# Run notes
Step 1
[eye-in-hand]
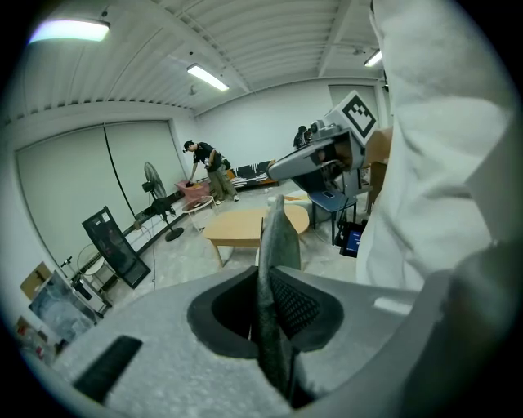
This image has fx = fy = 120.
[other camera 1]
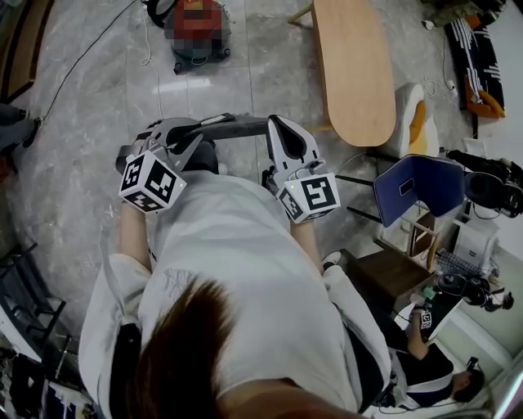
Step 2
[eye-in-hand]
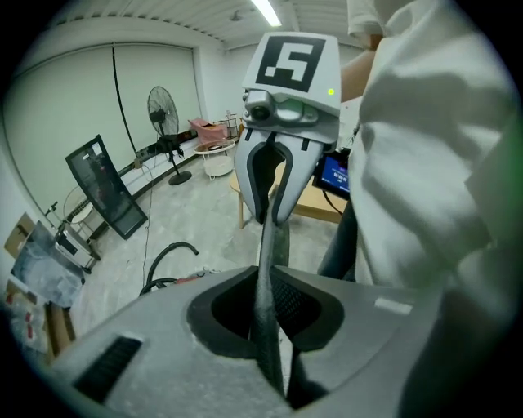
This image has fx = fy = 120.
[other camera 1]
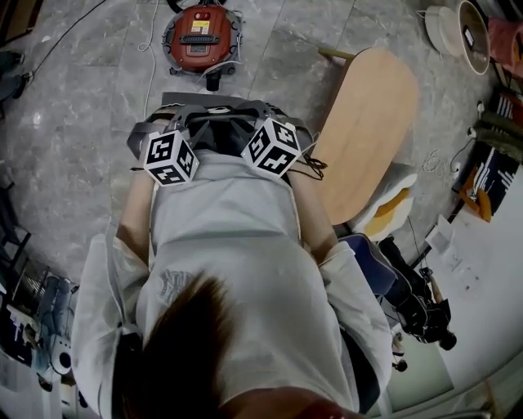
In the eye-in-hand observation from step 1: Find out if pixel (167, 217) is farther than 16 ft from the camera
nope
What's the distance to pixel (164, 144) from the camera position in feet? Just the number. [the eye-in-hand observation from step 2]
5.7
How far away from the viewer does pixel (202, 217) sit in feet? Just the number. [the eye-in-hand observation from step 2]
4.0
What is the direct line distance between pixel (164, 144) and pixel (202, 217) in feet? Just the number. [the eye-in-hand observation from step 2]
5.8
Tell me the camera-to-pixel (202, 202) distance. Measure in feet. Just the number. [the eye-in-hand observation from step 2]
4.6
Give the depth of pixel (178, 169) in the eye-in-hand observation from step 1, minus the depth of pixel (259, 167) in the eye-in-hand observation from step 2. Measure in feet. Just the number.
9.4
